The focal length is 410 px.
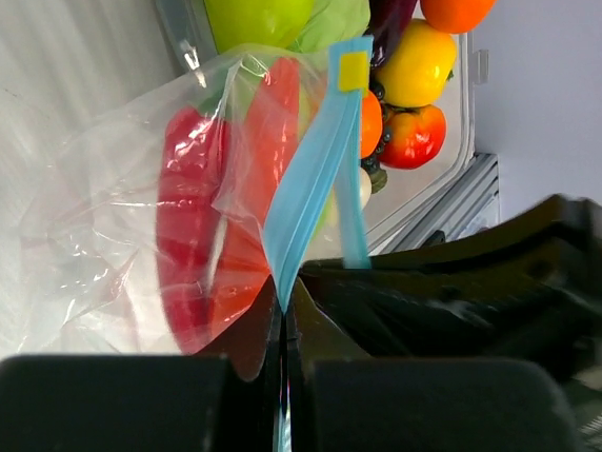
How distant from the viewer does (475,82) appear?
0.419 meters

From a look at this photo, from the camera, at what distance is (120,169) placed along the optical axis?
26.6cm

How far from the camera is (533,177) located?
0.710 meters

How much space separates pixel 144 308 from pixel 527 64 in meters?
0.624

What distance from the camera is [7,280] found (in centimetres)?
24.3

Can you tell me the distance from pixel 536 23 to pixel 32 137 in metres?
0.632

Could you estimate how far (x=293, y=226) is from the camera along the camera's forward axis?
0.142 meters

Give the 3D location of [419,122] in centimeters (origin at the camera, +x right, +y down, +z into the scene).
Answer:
(11.6, -10.1, 40.3)

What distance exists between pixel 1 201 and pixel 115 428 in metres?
0.261

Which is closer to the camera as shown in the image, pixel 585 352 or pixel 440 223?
pixel 585 352

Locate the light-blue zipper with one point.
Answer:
(318, 163)

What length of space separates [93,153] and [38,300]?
0.101 meters

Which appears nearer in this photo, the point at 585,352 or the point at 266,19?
the point at 585,352

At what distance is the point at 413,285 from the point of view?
0.539 feet

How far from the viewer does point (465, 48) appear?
0.403m

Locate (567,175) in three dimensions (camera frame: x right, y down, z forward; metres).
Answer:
(0.434, -0.082, 0.671)

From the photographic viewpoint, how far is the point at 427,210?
62.1 cm

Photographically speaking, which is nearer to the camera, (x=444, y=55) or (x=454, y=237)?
(x=444, y=55)
